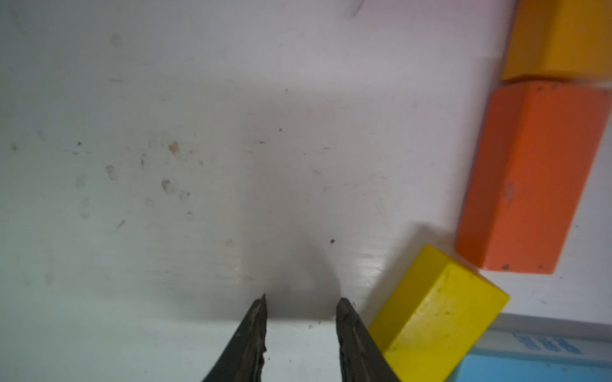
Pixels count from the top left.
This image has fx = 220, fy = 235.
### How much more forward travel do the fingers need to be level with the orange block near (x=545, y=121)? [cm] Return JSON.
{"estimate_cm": 0.6}

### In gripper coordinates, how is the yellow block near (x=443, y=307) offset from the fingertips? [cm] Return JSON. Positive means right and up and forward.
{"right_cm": 5.4, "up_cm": 1.3, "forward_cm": -0.8}

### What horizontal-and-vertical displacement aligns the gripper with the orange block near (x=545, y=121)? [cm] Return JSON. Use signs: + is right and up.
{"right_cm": 7.5, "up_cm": 7.5}

